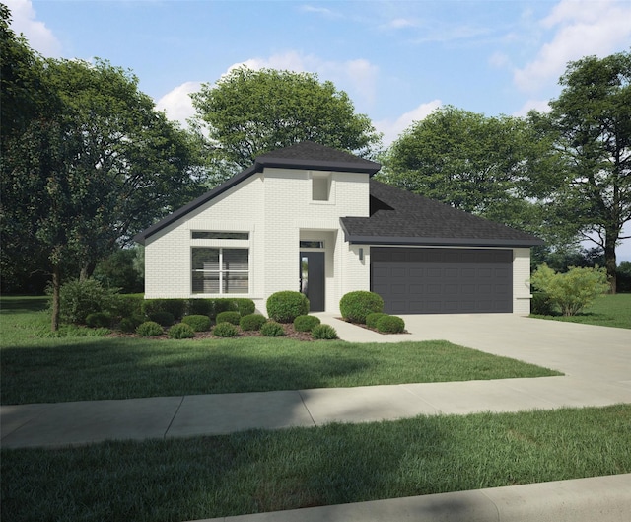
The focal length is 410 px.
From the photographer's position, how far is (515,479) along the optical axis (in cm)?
330

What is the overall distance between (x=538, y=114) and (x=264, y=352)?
39.8 m

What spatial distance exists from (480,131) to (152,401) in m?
37.3

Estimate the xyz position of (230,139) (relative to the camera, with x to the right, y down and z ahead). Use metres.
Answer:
(-7.00, -9.95, 33.59)

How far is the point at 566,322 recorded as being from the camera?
1551cm

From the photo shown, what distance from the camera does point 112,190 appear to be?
14758 mm

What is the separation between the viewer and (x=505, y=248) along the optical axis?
62.7ft

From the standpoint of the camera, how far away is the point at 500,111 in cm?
3725

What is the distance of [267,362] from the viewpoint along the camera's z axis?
775cm

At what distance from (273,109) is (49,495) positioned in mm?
33032

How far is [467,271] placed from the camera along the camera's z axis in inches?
734

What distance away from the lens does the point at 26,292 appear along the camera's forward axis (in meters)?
33.5

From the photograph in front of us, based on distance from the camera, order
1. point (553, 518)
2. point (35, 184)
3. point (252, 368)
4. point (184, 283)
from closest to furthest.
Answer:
point (553, 518)
point (252, 368)
point (35, 184)
point (184, 283)

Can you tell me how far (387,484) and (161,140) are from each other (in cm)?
3111

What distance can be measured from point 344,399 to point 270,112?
31347 millimetres

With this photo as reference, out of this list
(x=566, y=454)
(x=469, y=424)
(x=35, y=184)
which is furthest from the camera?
(x=35, y=184)

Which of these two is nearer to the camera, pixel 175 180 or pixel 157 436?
pixel 157 436

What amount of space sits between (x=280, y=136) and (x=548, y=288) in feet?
78.5

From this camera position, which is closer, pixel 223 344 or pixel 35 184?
pixel 223 344

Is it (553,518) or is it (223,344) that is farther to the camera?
(223,344)

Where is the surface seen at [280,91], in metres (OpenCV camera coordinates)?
(-2.87, -13.90, 33.56)

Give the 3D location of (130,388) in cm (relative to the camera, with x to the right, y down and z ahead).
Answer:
(-267, 184, 592)

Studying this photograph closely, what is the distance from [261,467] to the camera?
3.41 m
